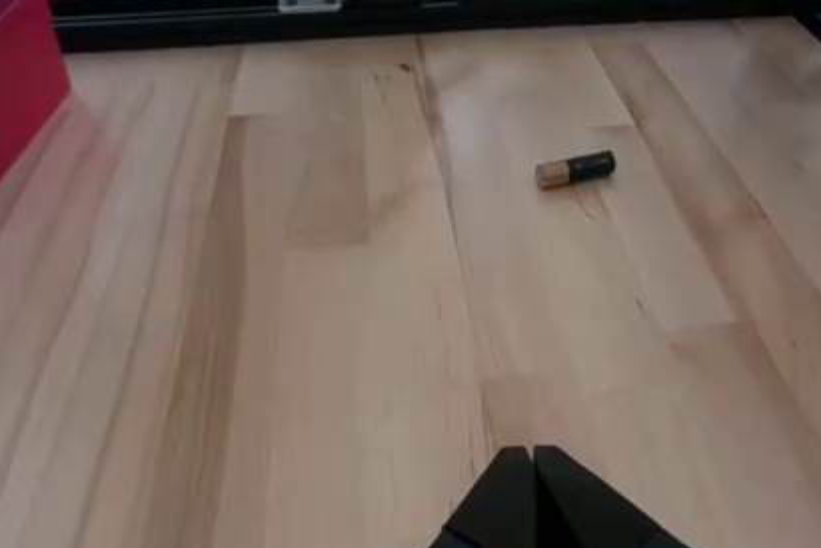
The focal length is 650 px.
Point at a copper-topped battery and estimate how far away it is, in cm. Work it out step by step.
Pixel: (582, 169)
Edges: (535, 178), (614, 162)
Span in the image = √((614 − 535)² + (178 − 162)²) = 81 px
True span ≈ 5.0 cm
Distance = focal length × true span ÷ span in the image = 650 × 5.0 ÷ 81 = 40.1 cm
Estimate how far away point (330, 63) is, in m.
0.497
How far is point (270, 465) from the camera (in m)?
0.265
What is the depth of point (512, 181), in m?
0.398
